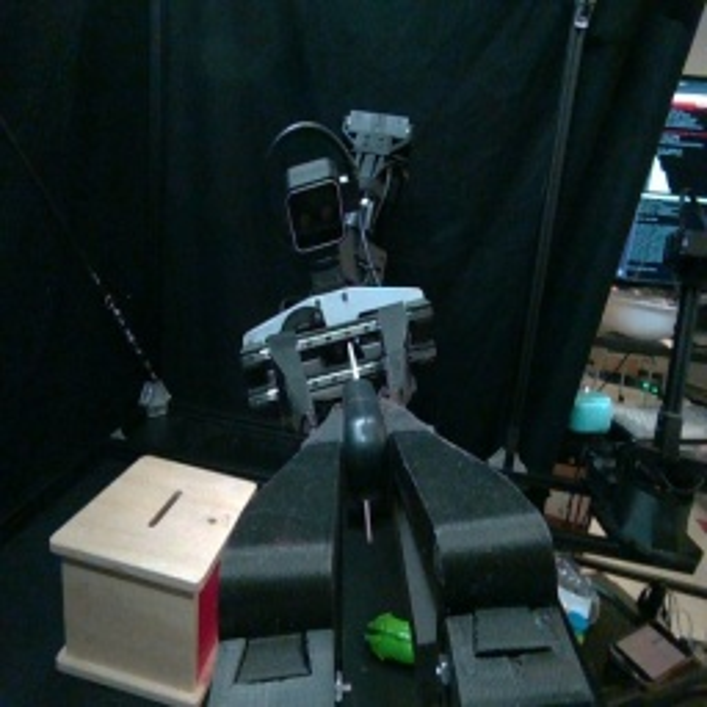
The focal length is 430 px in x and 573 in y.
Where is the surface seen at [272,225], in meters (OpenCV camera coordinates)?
(-0.155, -0.185, 0.811)

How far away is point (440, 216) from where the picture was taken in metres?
0.778

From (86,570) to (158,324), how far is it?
546 millimetres

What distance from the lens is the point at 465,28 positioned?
0.723 m

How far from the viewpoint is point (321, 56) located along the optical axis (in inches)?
29.63

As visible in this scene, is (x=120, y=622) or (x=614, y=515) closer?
(x=120, y=622)

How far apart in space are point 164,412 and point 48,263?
0.321 m

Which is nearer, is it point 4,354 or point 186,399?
point 4,354

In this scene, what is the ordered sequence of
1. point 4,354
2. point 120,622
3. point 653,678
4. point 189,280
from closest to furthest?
point 120,622
point 4,354
point 653,678
point 189,280

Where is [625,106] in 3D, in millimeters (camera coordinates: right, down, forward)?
(472, -328, 748)

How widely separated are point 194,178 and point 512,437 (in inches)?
27.77

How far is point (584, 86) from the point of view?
2.370 ft

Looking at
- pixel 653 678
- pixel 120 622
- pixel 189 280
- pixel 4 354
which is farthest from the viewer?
pixel 189 280

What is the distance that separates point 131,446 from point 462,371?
1.950 feet

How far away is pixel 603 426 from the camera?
0.849 meters

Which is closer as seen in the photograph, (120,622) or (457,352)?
(120,622)

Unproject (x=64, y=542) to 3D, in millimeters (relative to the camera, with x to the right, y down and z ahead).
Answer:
(-254, 123, 376)

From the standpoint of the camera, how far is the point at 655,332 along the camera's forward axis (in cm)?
85.4

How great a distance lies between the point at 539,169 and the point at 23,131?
2.514ft

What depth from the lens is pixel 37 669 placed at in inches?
15.81

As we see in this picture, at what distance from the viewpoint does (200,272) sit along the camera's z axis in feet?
2.761

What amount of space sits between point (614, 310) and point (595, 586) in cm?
41.7

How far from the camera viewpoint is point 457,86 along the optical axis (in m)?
0.739
